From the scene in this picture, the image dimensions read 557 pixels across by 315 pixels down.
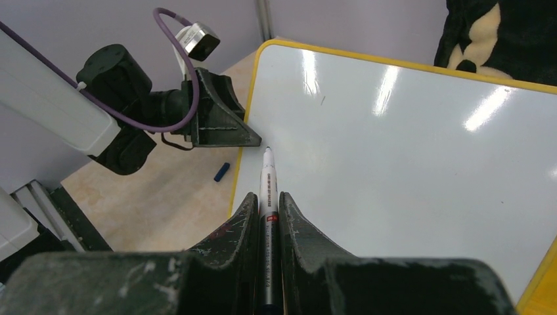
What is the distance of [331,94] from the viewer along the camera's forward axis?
1.057 feet

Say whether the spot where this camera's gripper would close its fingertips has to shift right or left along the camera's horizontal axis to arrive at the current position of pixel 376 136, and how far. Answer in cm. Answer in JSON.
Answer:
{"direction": "right", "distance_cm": 10.9}

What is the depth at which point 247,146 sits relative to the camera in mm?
361

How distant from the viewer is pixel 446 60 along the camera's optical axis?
0.41 meters

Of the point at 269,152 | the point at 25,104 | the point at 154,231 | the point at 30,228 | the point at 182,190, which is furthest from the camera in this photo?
the point at 182,190

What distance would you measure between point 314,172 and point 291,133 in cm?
5.7

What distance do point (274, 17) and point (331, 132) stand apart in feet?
2.23

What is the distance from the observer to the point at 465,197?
27.4 centimetres

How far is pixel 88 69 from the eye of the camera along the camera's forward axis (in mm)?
340

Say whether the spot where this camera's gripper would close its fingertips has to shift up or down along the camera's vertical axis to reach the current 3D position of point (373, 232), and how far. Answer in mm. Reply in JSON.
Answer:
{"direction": "down", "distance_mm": 63}

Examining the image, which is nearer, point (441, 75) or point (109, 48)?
point (441, 75)

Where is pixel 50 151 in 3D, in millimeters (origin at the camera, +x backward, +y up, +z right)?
(-601, 17, -487)

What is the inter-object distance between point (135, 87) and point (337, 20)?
57.2 centimetres

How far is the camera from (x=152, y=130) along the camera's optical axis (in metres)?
0.35

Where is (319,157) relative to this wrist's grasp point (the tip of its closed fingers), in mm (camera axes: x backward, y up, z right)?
(-193, 22, 53)

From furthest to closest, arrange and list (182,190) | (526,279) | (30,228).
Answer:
(182,190) → (30,228) → (526,279)

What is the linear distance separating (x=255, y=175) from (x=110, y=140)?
0.19m

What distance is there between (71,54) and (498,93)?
69.5cm

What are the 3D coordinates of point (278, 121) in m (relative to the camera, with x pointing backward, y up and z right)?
(-0.361, 0.048, -0.001)

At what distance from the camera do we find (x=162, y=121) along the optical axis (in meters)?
0.38

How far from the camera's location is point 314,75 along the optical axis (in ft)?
1.07

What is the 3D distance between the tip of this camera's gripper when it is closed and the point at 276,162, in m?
0.22

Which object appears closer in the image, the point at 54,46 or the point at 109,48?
the point at 109,48

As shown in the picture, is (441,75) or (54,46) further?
(54,46)

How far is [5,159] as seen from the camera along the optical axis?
0.55 meters

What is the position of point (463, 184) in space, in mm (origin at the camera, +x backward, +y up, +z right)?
(-273, -25, 179)

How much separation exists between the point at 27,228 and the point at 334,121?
14.60 inches
